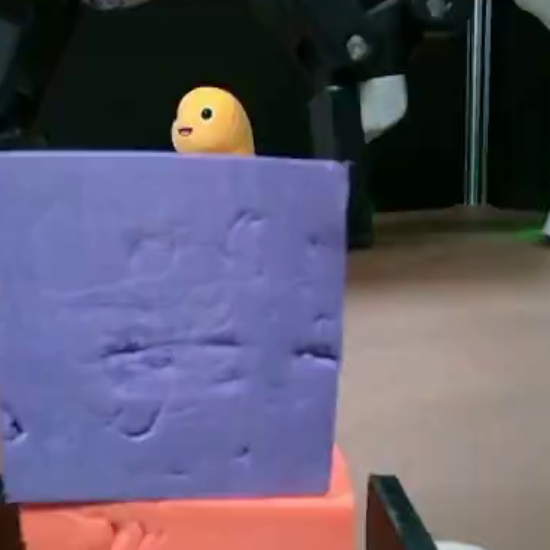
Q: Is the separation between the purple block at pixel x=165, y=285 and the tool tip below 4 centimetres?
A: No.
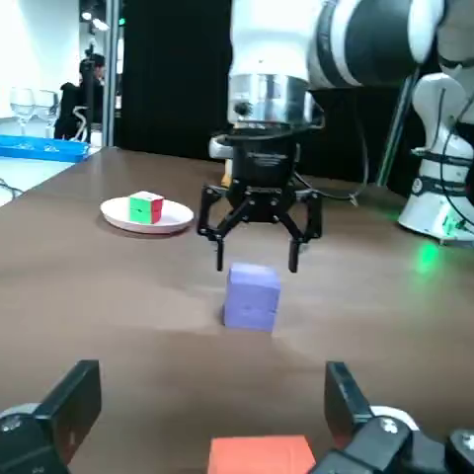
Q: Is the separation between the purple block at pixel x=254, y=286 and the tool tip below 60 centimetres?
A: Yes.
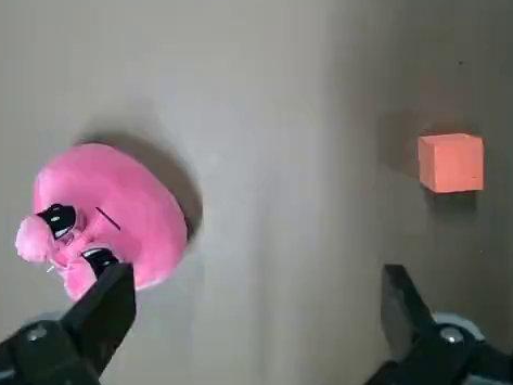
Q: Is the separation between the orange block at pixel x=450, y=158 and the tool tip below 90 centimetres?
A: Yes.
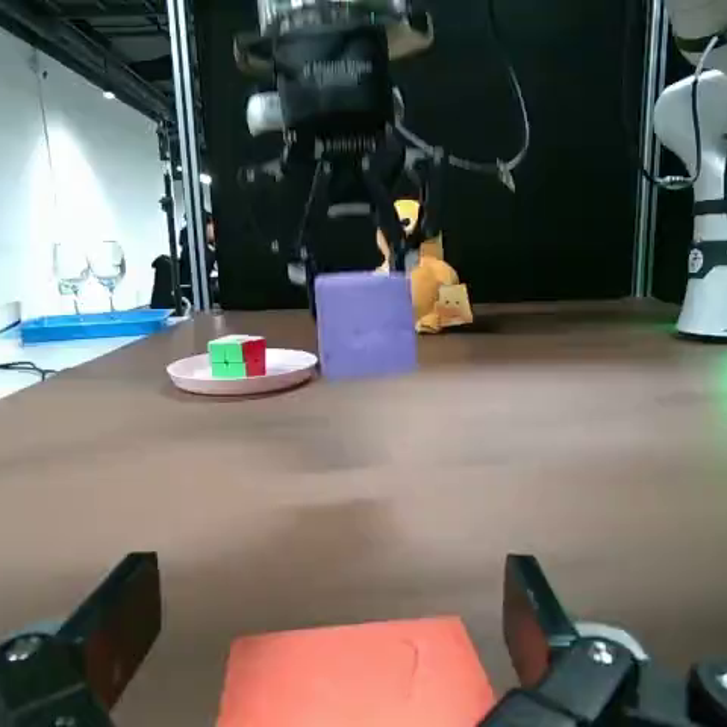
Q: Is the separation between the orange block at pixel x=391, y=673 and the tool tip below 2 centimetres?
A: No.
